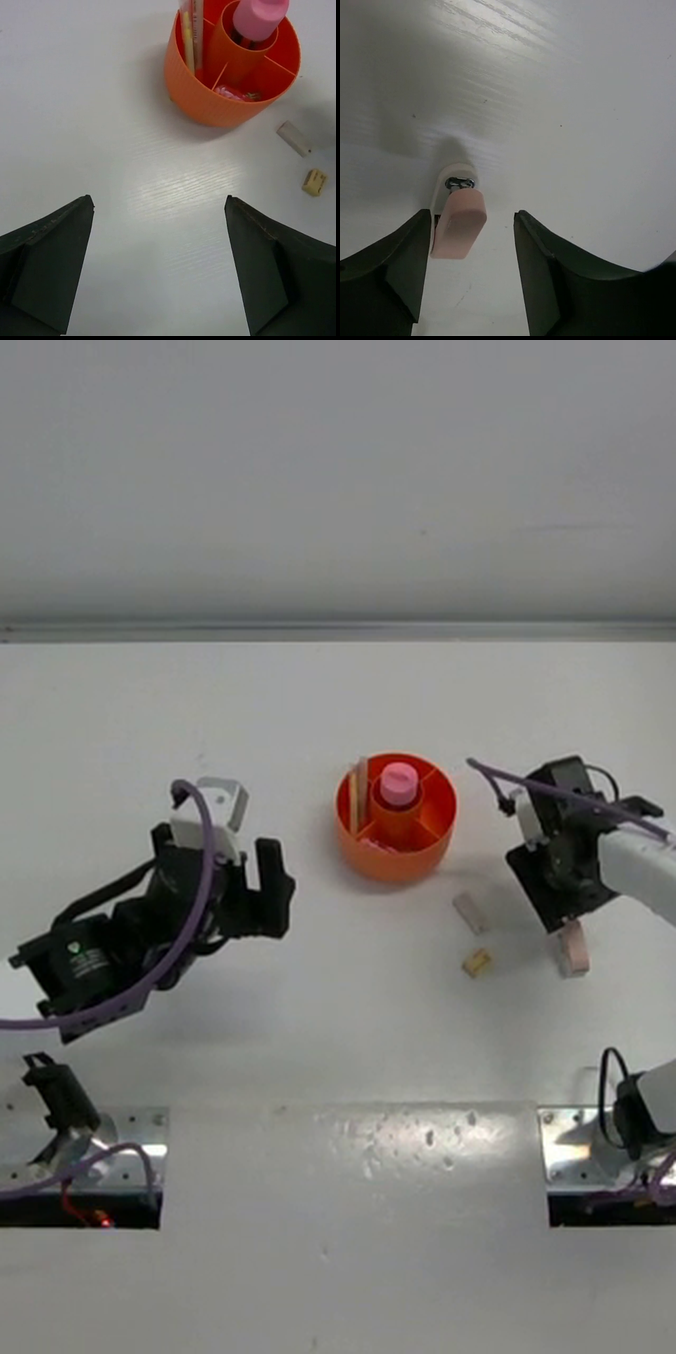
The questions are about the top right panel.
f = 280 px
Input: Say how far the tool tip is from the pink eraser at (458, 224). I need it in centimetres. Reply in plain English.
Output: Distance from the claw tips to the pink eraser at (458, 224) is estimated at 1.4 centimetres.
